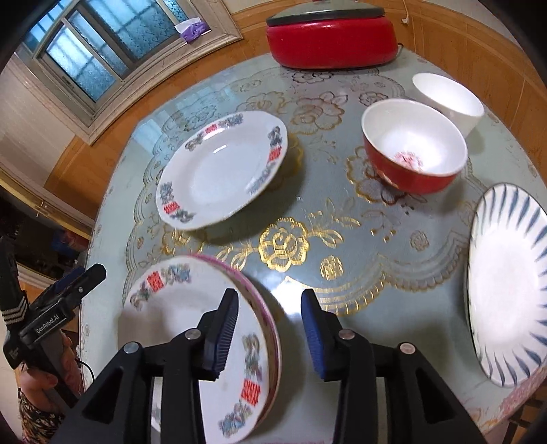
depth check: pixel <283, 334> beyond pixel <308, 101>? Nope
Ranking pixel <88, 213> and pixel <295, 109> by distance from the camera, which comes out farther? Pixel <88, 213>
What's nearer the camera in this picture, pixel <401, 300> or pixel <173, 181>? Pixel <401, 300>
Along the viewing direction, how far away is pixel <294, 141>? 0.262 m
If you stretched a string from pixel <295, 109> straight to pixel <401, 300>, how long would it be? 0.307 m
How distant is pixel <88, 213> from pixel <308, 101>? 2.577 m
